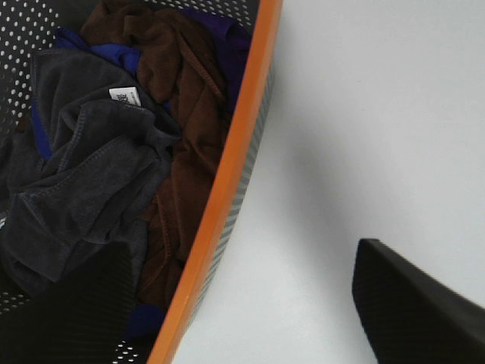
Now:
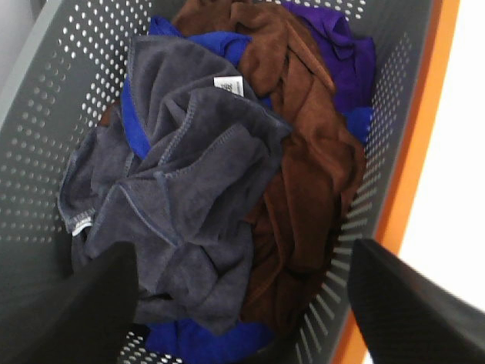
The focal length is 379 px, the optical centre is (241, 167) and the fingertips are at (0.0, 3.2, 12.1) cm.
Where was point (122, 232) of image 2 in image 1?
[29, 233]
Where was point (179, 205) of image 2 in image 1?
[63, 213]
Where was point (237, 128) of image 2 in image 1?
[117, 141]
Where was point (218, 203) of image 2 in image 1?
[107, 207]
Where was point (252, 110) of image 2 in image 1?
[146, 118]
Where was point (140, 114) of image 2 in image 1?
[44, 124]
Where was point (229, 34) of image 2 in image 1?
[120, 47]
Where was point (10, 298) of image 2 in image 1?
out of view
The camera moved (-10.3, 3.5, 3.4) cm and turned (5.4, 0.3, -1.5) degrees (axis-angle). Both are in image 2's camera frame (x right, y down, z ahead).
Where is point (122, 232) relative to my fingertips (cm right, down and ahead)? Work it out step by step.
Same point in image 1: (29, 233)
Lens distortion: small
Without the rotation = (29, 233) rotated by (-5.4, -0.3, 1.5) degrees = (20, 265)
Disparity in x = 20 - 122 = -102 px
Pixels from centre = 20 - 241 = -221 px
Depth = (focal length * move right - pixels from centre * move ahead) / disparity = (379 * (-10.3) - (-221) * 3.4) / (-102) = (-3903.7 - (-751.4)) / (-102) = -3152.3 / (-102) = 30.9 cm
Right of the camera = (x - centre x) * depth / focal length = (122 - 241) * 30.9 / 379 = -9.7 cm
Down from the camera = (y - centre y) * depth / focal length = (232 - 167) * 30.9 / 379 = 5.3 cm
From the fingertips = (right, down, depth) - fingertips = (-9.7, 5.3, 30.9) - (0.0, 3.2, 12.1) = (-9.7, 2.1, 18.8) cm
Is that point where the fingertips would close? no
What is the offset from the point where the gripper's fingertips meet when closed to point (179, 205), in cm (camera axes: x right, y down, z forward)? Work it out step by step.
Same point in image 1: (63, 213)
Lens distortion: small
Without the rotation = (63, 213) rotated by (-5.4, -0.3, 1.5) degrees = (56, 245)
Disparity in x = 56 - 179 = -123 px
Pixels from centre = 56 - 241 = -185 px
Depth = (focal length * move right - pixels from centre * move ahead) / disparity = (379 * (-10.3) - (-185) * 3.4) / (-123) = (-3903.7 - (-629)) / (-123) = -3274.7 / (-123) = 26.6 cm
Right of the camera = (x - centre x) * depth / focal length = (179 - 241) * 26.6 / 379 = -4.4 cm
Down from the camera = (y - centre y) * depth / focal length = (205 - 167) * 26.6 / 379 = 2.7 cm
From the fingertips = (right, down, depth) - fingertips = (-4.4, 2.7, 26.6) - (0.0, 3.2, 12.1) = (-4.4, -0.5, 14.5) cm
Is that point where the fingertips would close? no
